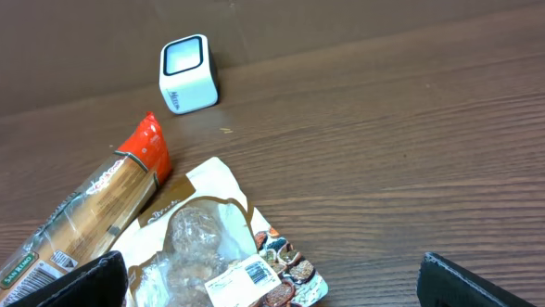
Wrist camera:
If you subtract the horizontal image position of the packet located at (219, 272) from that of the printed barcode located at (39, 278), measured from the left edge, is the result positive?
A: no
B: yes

A

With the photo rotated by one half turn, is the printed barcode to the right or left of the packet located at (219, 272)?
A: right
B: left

A

